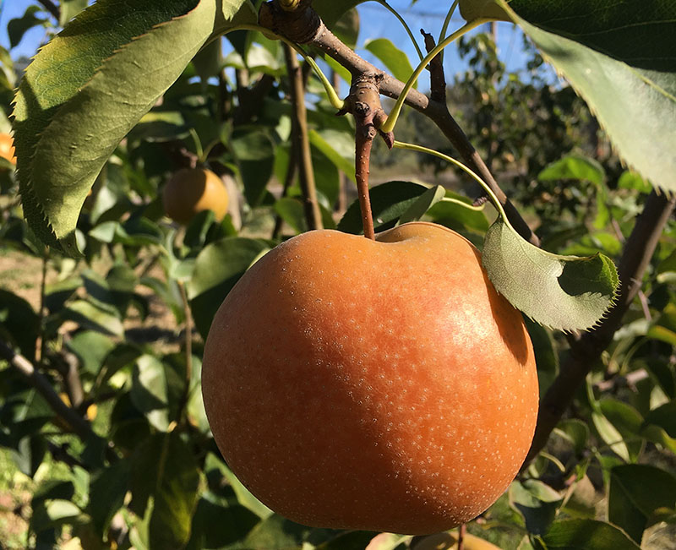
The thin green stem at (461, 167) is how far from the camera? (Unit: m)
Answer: Approximately 0.265 metres.
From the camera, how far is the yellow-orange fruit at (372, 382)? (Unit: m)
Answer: Roughly 0.237 metres.
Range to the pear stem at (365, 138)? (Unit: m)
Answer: That's 0.251 metres.
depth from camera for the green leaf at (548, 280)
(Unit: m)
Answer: Close to 0.261 metres.
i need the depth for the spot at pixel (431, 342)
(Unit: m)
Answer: Roughly 0.240 metres.
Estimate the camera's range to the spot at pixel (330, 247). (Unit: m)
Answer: Estimated at 0.256 metres.
